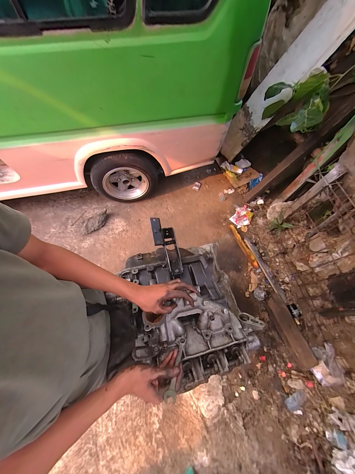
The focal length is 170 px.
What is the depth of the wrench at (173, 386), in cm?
39.7
